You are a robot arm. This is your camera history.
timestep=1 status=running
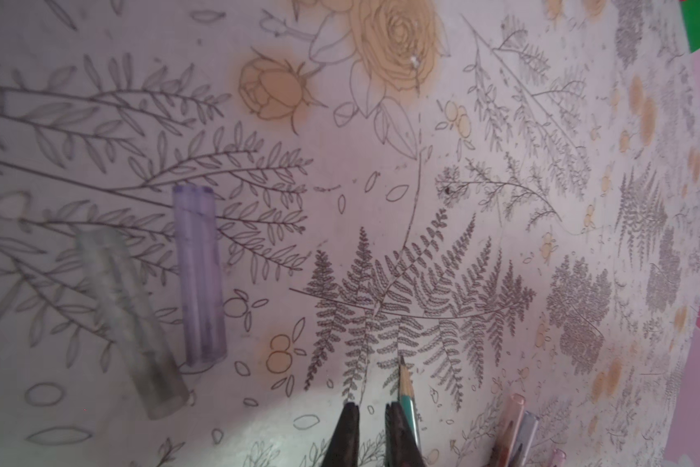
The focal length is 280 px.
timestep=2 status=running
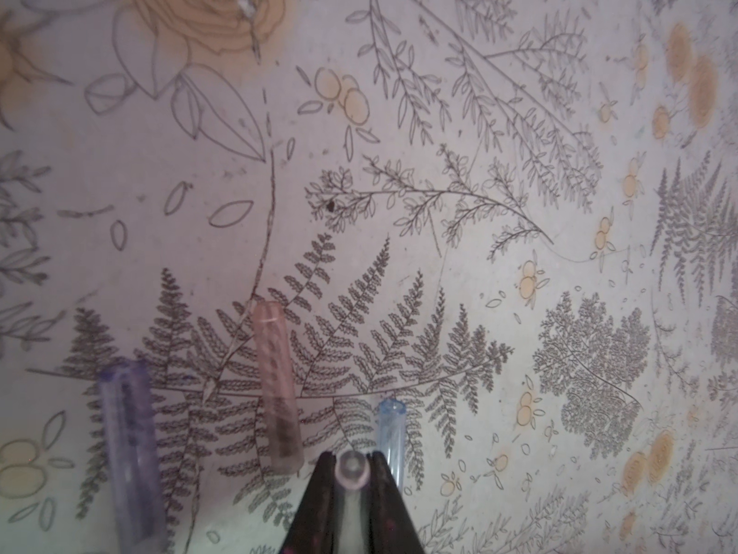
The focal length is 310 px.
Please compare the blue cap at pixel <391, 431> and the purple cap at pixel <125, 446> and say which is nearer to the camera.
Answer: the purple cap
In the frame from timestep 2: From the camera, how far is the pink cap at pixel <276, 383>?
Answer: 93 millimetres
